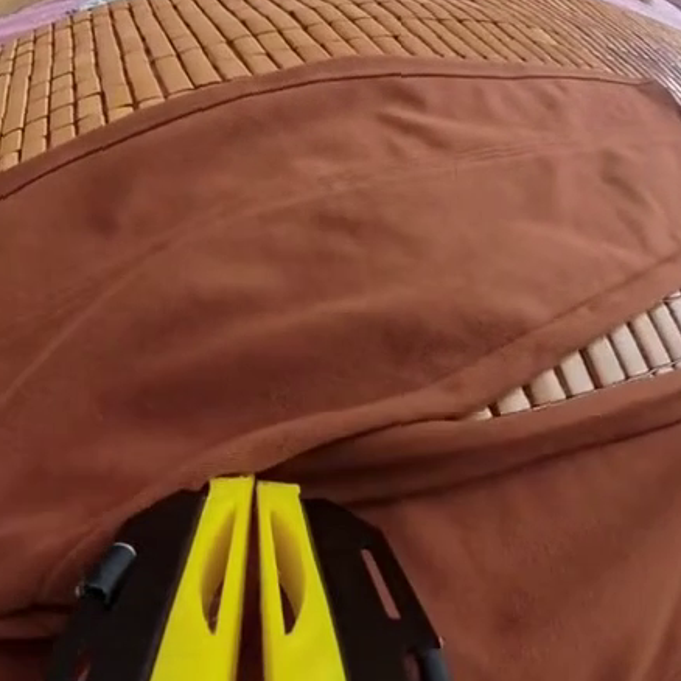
The estimated depth of the spot at pixel 0,314 from the camera is 20 centimeters.
Relative to the camera, the spot at pixel 363,143 sits at a depth of 27 centimeters.
The straight-line distance between the spot at pixel 122,181 and the spot at pixel 27,257 is 7 centimeters.
The spot at pixel 122,181 appears at a camera distance of 25 centimeters.
The camera is separated from the spot at pixel 66,244 by 23 centimeters.
The depth of the spot at pixel 199,327 is 20 centimeters.
Relative to the spot at pixel 103,342, the spot at pixel 27,257 is further back by 3 centimeters.
The estimated distance from the spot at pixel 363,143 to the spot at pixel 103,342 is 19 centimeters.
